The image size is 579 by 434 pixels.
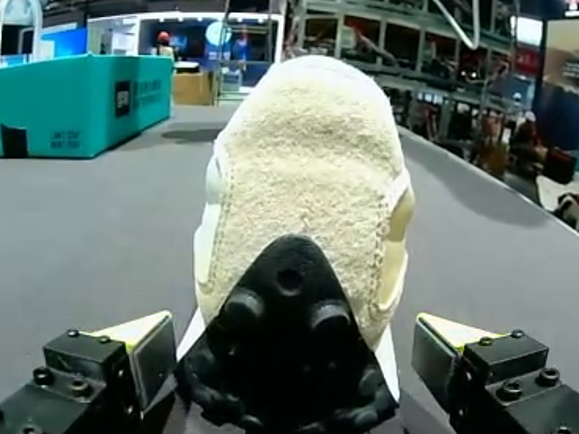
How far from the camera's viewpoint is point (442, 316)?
173 millimetres

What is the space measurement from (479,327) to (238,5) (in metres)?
4.845

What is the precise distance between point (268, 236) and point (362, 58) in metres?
2.508

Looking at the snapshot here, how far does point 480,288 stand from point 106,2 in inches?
251.39

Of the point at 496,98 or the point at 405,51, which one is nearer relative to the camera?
the point at 405,51

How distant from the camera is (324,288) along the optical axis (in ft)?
0.241

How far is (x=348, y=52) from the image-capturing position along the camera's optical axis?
7.204ft

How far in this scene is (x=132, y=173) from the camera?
0.351m

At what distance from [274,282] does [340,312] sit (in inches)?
0.64

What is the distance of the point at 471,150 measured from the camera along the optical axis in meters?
2.691

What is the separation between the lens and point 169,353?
0.109 m

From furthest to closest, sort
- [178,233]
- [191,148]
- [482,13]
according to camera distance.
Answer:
[482,13]
[191,148]
[178,233]

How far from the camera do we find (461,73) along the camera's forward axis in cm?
230.7

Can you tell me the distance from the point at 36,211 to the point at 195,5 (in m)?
5.330

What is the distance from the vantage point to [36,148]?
373mm

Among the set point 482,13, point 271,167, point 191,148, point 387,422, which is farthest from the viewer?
point 482,13

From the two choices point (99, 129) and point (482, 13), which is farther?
point (482, 13)

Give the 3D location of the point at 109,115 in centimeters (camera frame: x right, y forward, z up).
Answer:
(-26.5, 41.9, 14.3)

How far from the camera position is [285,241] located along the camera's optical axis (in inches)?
2.89

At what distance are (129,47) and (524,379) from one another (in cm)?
583.0

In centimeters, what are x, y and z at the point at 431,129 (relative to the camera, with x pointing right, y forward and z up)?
(119.0, 254.4, 72.6)

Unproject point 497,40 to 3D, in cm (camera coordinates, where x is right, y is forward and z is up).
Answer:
(174.8, 210.8, 148.0)

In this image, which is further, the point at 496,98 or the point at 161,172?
the point at 496,98
